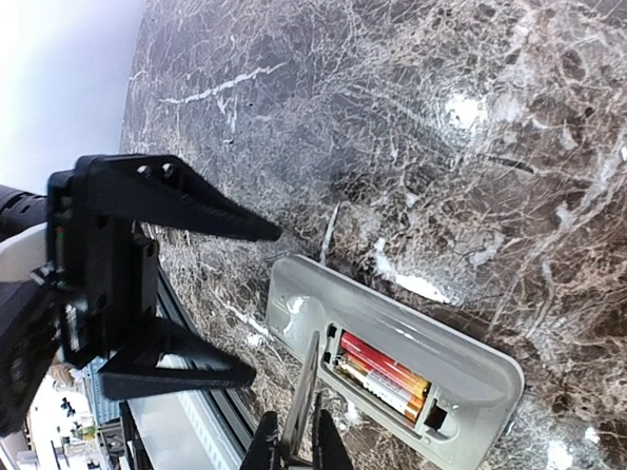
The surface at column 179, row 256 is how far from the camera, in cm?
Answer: 34.7 cm
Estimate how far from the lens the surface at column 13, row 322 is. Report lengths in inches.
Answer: 3.4 in
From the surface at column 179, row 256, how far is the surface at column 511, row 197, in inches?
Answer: 12.4 in
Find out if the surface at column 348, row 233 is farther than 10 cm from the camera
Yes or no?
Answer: Yes
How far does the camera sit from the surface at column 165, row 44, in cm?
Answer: 39.4 cm
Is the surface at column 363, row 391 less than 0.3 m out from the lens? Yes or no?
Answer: Yes
